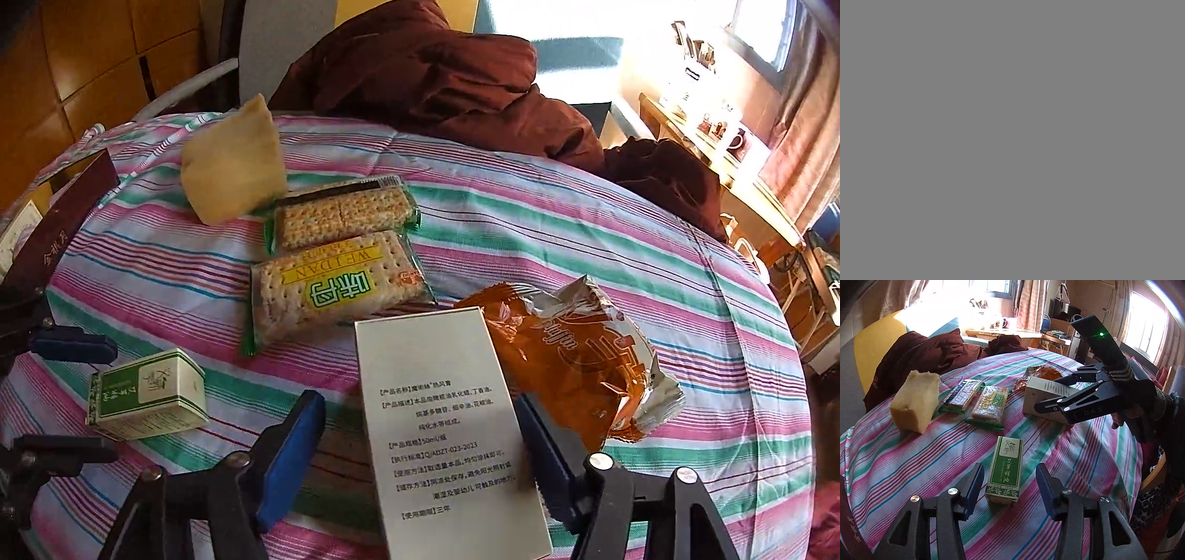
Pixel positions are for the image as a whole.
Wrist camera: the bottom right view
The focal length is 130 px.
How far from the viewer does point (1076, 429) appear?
0.213 metres

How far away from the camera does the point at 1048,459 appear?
0.169 metres

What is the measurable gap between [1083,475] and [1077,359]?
8.453 feet

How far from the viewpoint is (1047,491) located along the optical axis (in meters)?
0.084

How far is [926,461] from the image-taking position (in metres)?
0.153

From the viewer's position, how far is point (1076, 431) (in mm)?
209

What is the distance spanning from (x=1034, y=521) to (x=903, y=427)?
224 mm

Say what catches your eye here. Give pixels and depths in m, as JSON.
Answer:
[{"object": "striped tablecloth", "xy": [904, 463], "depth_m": 0.142}, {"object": "small green box", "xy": [1004, 469], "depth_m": 0.126}, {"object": "dark red garment", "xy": [926, 355], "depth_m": 0.233}]

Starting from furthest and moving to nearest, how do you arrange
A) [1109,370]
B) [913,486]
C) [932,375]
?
[932,375]
[913,486]
[1109,370]

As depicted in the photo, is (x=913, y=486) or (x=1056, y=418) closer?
(x=913, y=486)

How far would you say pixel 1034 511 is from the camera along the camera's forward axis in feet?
0.404

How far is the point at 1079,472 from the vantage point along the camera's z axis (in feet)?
0.517

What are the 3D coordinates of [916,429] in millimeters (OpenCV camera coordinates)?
(-144, -2, 168)

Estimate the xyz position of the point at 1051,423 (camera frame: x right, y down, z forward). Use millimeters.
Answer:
(71, -13, 220)

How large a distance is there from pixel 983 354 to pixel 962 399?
0.341 m

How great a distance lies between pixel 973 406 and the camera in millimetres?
233

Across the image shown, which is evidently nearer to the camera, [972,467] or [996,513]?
[996,513]

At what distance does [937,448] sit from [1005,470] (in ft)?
0.358
